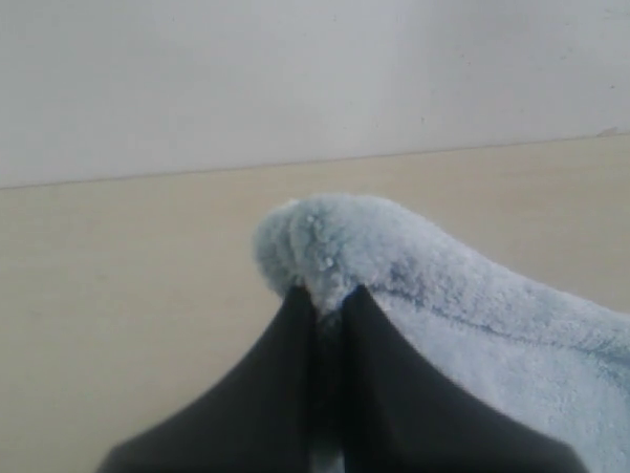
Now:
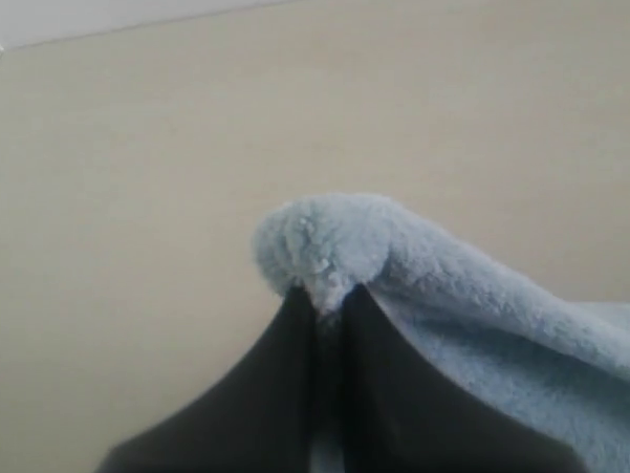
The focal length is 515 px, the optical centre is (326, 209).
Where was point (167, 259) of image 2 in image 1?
[82, 398]
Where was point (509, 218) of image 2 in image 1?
hidden
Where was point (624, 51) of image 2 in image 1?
[485, 219]
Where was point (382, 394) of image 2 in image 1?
on the gripper
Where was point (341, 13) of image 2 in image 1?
[262, 173]
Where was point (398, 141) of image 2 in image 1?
hidden
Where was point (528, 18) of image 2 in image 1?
[414, 188]
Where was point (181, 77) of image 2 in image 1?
[112, 221]
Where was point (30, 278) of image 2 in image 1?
out of view
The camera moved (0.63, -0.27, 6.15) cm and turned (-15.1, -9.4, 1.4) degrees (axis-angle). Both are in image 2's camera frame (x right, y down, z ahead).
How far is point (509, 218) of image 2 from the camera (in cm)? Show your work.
In image 1: hidden, so can't triangulate
Depth by eye ≈ 36.6 cm
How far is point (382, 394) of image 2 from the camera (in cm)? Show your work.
In image 1: it moves with the camera, so can't triangulate
Depth by eye ≈ 7.1 cm
